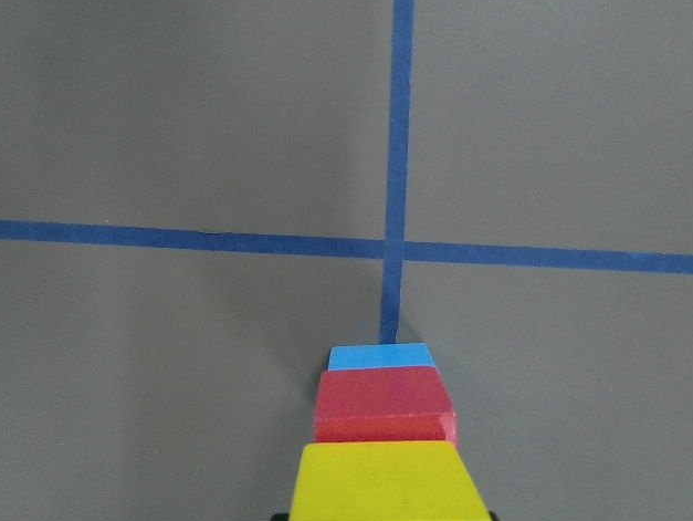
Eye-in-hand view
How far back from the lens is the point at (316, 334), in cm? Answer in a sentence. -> The distance between the lens and the point at (316, 334) is 27.2 cm.
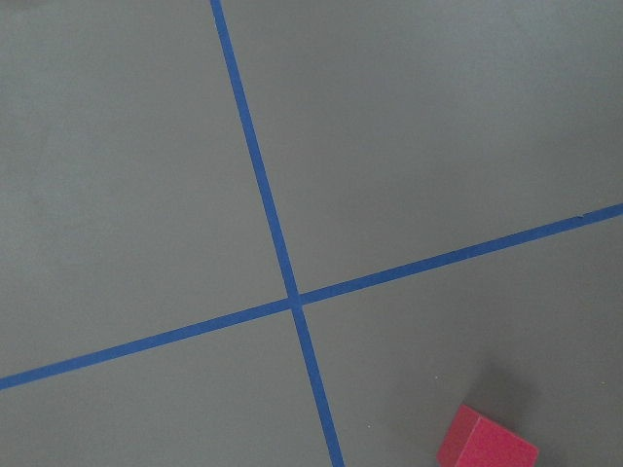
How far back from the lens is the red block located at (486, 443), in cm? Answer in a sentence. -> The distance between the lens and the red block located at (486, 443) is 33.4 cm.
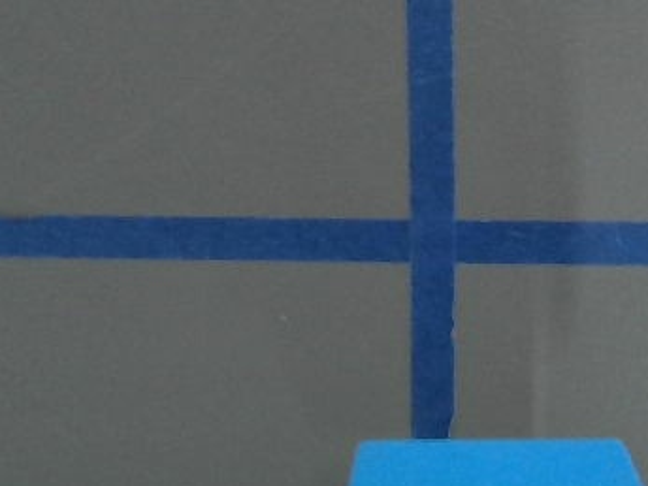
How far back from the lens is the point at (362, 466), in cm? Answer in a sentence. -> The distance between the lens and the point at (362, 466) is 15.5 cm.
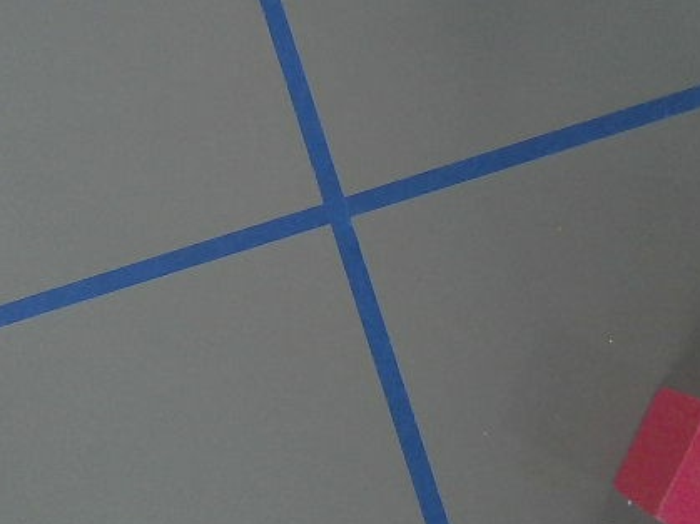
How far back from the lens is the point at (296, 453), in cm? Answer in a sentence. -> The distance between the lens and the point at (296, 453) is 36.8 cm.
